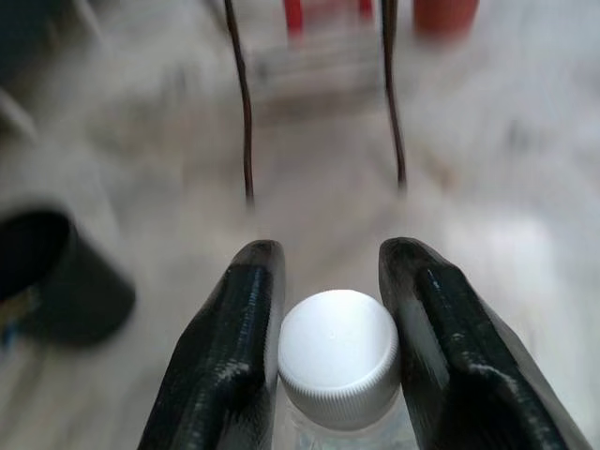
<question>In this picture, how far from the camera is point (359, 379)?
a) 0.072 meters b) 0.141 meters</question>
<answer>a</answer>
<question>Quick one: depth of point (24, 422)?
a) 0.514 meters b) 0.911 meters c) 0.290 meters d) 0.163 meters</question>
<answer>b</answer>
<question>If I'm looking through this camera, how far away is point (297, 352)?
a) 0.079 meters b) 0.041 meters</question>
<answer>a</answer>
